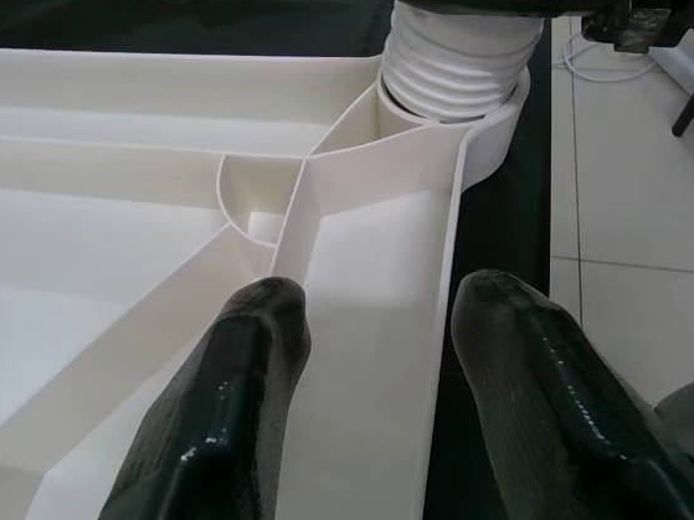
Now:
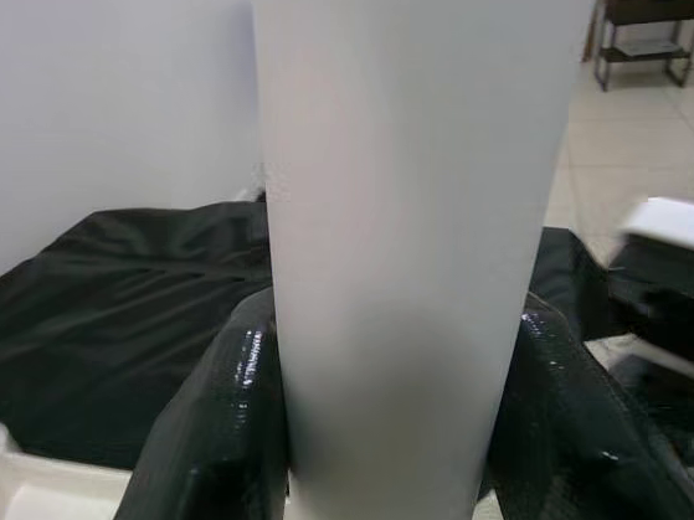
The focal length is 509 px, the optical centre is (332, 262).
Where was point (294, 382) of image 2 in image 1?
moved
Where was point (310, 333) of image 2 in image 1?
moved
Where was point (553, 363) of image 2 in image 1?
on the gripper
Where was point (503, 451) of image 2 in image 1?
on the gripper
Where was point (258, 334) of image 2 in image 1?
on the gripper
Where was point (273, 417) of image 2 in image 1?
on the gripper
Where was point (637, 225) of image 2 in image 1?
out of view
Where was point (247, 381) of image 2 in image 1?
on the gripper
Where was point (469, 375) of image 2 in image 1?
moved
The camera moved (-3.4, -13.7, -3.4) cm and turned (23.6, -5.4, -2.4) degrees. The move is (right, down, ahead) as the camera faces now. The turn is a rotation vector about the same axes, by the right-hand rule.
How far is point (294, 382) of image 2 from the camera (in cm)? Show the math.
In image 1: it moved, so can't triangulate
Depth: about 6.8 cm
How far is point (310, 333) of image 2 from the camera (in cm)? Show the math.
In image 1: it moved, so can't triangulate
Depth: about 6.2 cm
